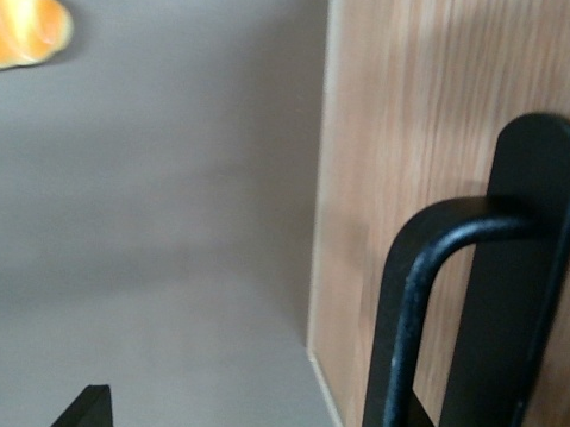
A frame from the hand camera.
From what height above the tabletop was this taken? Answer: It's 350 mm up.
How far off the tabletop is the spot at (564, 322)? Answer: Its height is 266 mm.
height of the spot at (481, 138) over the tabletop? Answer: Its height is 220 mm.
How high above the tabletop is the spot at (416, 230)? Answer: It's 250 mm up.
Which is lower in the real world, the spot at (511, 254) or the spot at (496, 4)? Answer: It's the spot at (496, 4).
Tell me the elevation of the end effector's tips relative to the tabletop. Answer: The tips are 217 mm up.
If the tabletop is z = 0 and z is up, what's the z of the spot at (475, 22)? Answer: It's 204 mm up.
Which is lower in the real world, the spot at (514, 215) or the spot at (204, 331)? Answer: It's the spot at (204, 331).
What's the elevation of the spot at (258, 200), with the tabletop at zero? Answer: It's 0 mm up.
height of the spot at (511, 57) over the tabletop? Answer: It's 225 mm up.
